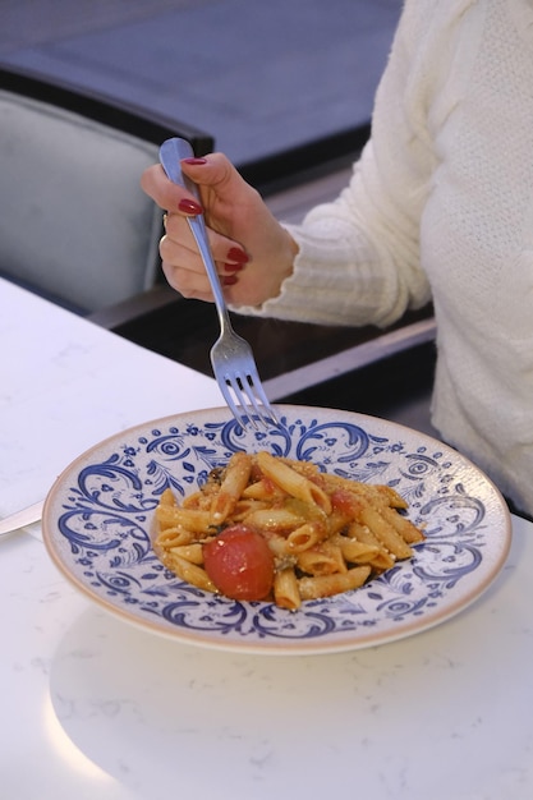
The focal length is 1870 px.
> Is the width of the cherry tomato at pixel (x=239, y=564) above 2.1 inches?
Nope
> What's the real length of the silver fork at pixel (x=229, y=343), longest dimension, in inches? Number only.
7.5
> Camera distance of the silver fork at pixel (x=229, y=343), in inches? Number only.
47.5
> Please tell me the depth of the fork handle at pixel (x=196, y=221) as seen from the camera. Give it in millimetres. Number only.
1233
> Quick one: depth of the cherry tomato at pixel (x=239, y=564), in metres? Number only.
1.001
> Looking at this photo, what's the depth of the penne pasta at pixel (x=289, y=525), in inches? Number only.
40.9
